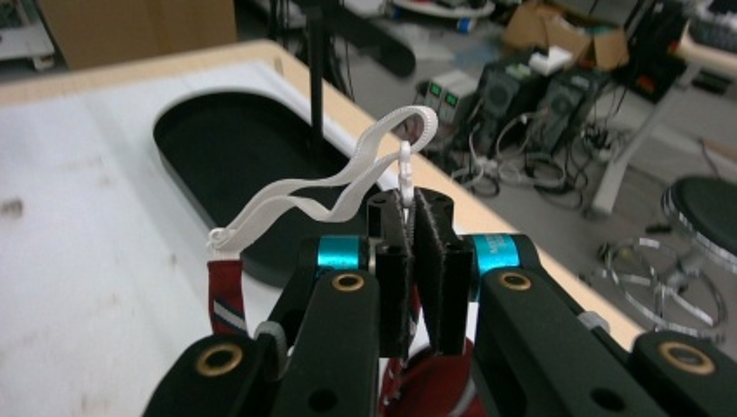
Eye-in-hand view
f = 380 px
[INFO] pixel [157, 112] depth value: 0.464 meters
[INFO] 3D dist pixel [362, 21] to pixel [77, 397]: 0.307 meters
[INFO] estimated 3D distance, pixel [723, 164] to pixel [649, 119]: 0.866 meters
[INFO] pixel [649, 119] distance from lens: 1.445 meters
